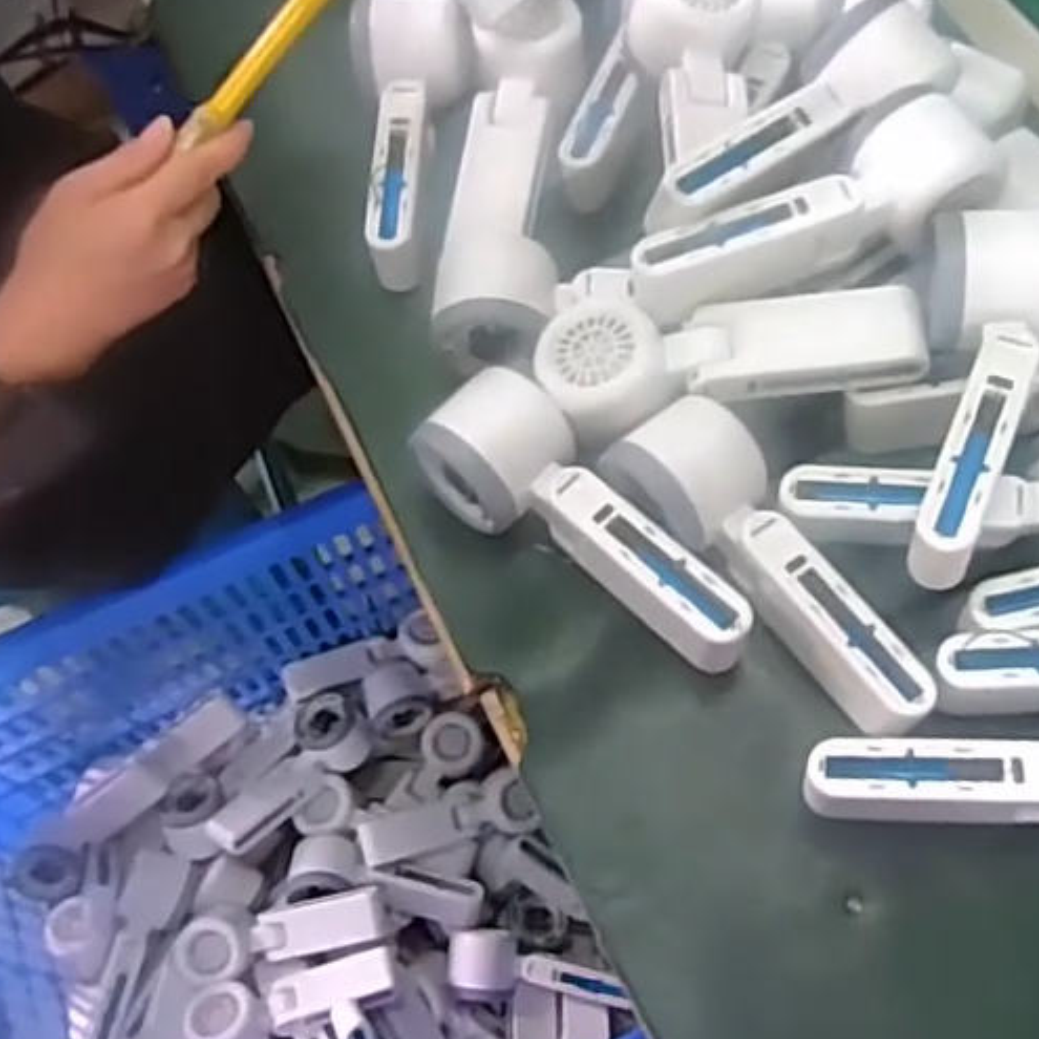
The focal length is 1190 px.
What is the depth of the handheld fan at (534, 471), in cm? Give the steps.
Opposite edges: (456, 390), (726, 672)
Physical span ≈ 16.8 cm
Apparent span = sqrt((726 - 456)^2 + (672 - 390)^2) = 390 px
Depth = focal length * physical span / apparent span = 1190 * 16.8 / 390 = 51.3 cm
